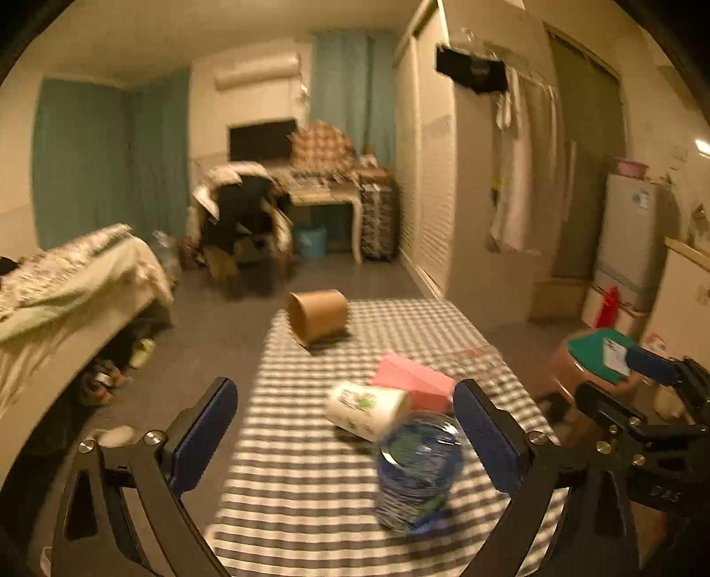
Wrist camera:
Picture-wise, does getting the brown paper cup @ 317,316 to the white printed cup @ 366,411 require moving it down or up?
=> down
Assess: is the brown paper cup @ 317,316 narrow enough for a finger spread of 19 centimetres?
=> yep
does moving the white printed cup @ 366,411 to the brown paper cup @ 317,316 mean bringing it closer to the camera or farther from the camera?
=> farther
